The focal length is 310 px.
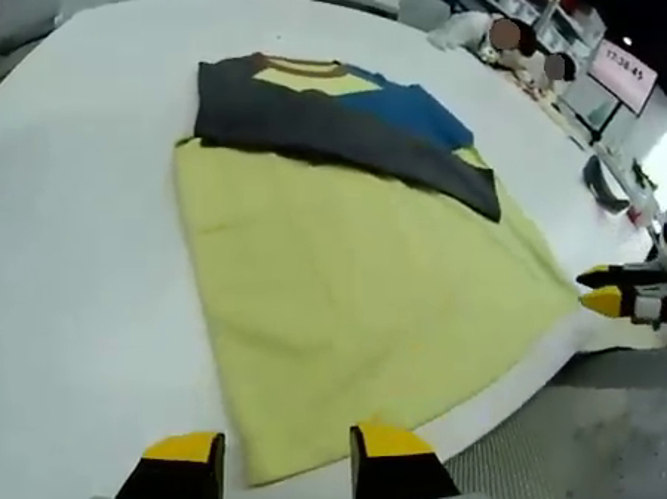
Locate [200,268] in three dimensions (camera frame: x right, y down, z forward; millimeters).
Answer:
(-88, 12, 195)

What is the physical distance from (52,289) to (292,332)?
0.550 ft

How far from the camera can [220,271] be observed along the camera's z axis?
0.20 meters

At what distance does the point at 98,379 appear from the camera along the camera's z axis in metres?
0.12

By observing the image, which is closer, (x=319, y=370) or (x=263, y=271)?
(x=319, y=370)

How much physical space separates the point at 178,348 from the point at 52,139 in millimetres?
325

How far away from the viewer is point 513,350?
240mm

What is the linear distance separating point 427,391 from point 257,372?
0.11m

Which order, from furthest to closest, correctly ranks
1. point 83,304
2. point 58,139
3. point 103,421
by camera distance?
point 58,139
point 83,304
point 103,421

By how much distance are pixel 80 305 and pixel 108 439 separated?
8.7 cm

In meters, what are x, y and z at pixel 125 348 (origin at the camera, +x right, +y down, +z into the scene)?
(-0.117, 0.054, 0.143)

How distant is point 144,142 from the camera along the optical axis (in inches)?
10.85

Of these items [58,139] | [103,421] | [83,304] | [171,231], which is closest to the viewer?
[103,421]

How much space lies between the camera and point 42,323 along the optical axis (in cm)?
12.8

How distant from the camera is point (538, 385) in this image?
0.736 feet

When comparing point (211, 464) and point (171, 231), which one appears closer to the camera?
point (211, 464)

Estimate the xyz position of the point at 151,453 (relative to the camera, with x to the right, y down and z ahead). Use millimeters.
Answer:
(-53, 61, 68)

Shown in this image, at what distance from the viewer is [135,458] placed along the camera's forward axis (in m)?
0.11

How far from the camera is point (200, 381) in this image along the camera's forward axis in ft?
0.48

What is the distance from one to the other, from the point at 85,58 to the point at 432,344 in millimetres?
753

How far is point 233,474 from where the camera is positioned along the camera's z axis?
0.12m

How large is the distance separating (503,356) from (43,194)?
434mm
